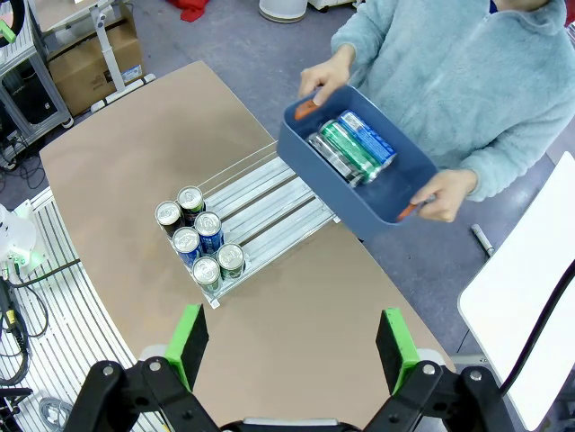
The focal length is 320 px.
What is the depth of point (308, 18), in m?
2.368
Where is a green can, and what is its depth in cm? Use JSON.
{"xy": [334, 132], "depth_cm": 62.0}
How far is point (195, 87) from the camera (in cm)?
89.3
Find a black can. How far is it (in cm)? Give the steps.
Pixel: (168, 213)
Edge pixels: (159, 225), (180, 209)
Span in the image = √((180 − 159)² + (225 − 209)²) = 26 px
Actual span ≈ 5.3 cm
Distance from the camera = focal length × actual span ÷ span in the image = 320 × 5.3 ÷ 26 = 65.2 cm
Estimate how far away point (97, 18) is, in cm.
121.1
